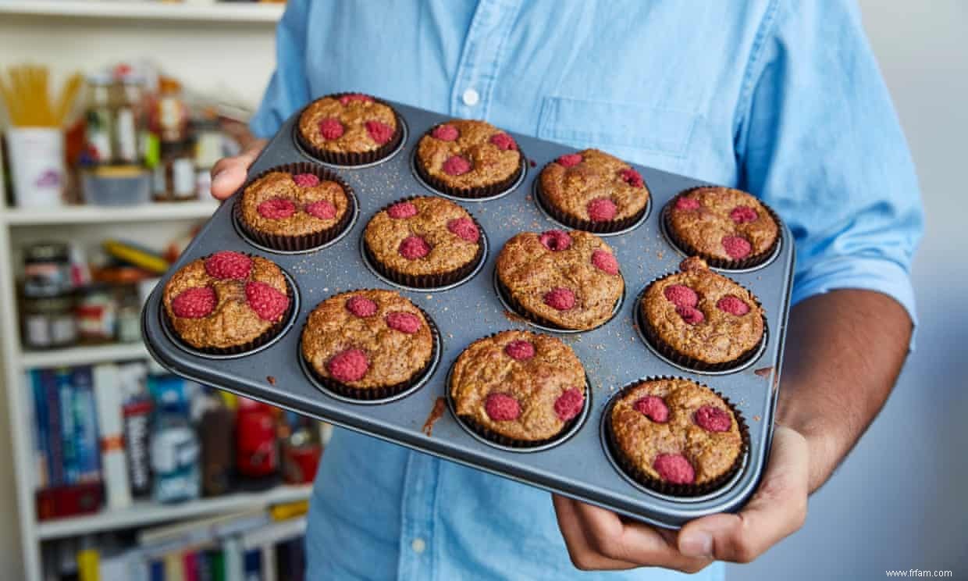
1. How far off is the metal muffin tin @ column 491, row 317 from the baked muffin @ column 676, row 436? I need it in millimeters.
roughly 122 mm
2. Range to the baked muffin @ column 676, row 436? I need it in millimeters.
roughly 594 mm
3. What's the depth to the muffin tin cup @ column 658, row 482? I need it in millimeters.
roughly 574 mm
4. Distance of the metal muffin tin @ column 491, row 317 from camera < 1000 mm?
yep
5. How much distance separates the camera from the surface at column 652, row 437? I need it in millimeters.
roughly 584 mm
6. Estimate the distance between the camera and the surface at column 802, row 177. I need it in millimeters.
roughly 702 mm
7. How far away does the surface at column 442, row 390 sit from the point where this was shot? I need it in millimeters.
roughly 612 mm
